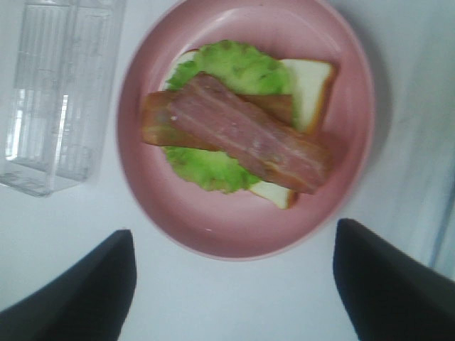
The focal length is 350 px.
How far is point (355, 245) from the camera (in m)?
0.101
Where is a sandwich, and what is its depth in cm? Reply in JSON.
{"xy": [242, 127], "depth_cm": 25.5}
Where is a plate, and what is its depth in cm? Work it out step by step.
Pixel: (213, 234)
Edge pixels: (117, 130), (372, 130)
Size in the image = 372 - 117 = 255 px
Actual size ≈ 20.0 cm
Depth = focal length · actual size / size in the image = 350 · 20.0 / 255 = 27.5 cm
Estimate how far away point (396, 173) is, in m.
0.251
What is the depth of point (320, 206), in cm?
25.9
